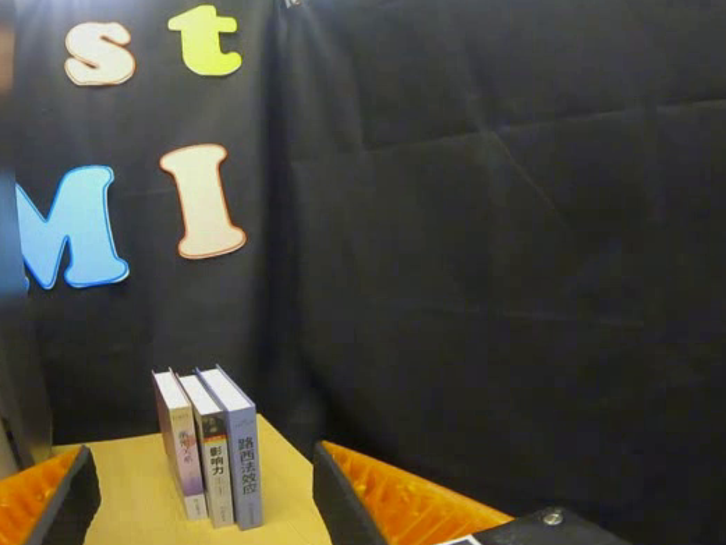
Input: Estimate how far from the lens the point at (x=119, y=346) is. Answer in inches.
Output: 32.8 inches.
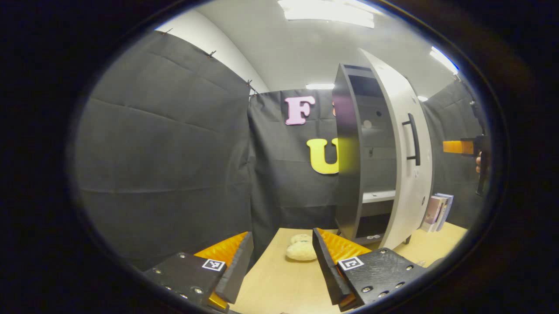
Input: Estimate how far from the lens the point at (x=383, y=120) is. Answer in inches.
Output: 26.5 inches.
